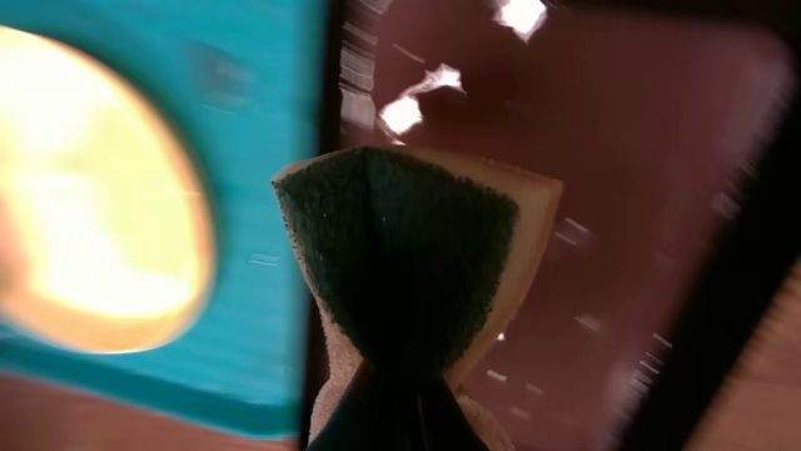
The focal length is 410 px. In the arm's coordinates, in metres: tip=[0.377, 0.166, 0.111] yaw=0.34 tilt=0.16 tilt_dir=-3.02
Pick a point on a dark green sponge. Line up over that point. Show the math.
Dark green sponge: pixel (402, 229)
Where the gripper would land: (433, 208)
Offset right in the image ~ 0.002 m
Offset up in the image ~ 0.036 m, after correcting for the viewing angle (in raw pixels, the point is below the landing spot)
Image right, in the arm's axes = (cos(yaw), sin(yaw)) = (cos(0.34), sin(0.34)) = (0.943, 0.333)
Image up, in the arm's axes = (-sin(yaw), cos(yaw)) = (-0.333, 0.943)
Move = offset right * image right + offset up * image up = 0.002 * (0.943, 0.333) + 0.036 * (-0.333, 0.943) = (-0.010, 0.035) m
New position = tip + move = (0.377, 0.166) + (-0.010, 0.035) = (0.367, 0.201) m
Length of the move = sqrt((-0.010)**2 + 0.035**2) = 0.036 m
Lined up before moving (within 0.02 m)? 0.036 >= 0.02, so no
